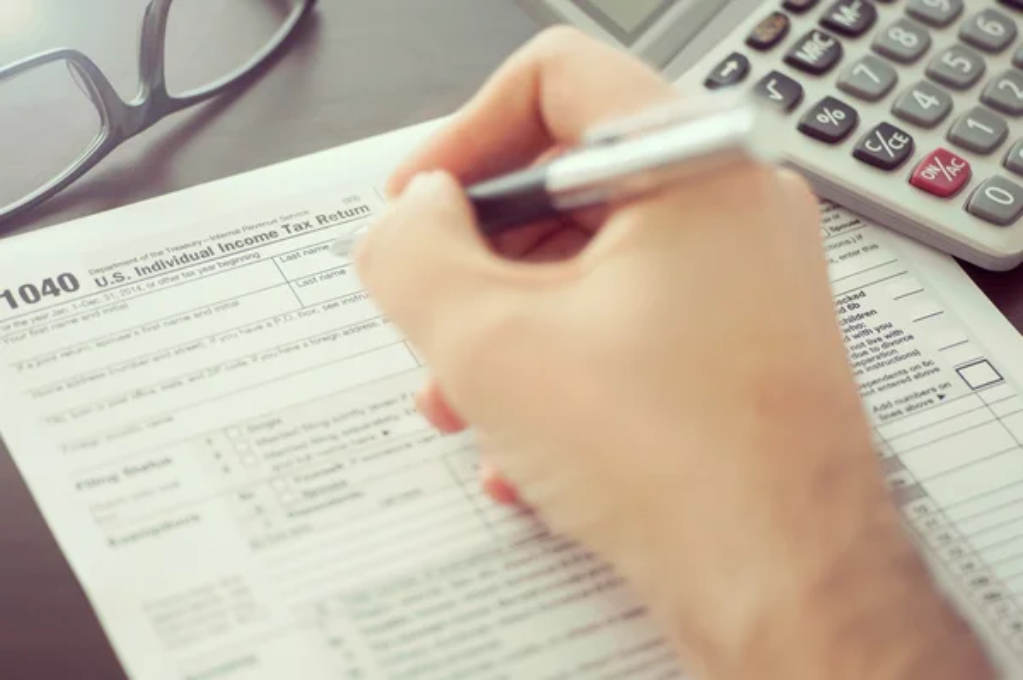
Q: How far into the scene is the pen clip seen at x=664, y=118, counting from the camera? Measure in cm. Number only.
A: 43.0
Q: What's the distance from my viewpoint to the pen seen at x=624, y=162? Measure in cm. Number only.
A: 42.4
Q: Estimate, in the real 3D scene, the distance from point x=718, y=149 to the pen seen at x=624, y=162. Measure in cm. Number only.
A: 2.4
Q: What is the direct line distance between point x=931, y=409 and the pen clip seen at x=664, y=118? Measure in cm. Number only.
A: 16.1
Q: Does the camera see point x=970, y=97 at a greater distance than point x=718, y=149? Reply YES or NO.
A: YES
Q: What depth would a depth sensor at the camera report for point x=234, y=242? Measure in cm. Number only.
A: 57.6
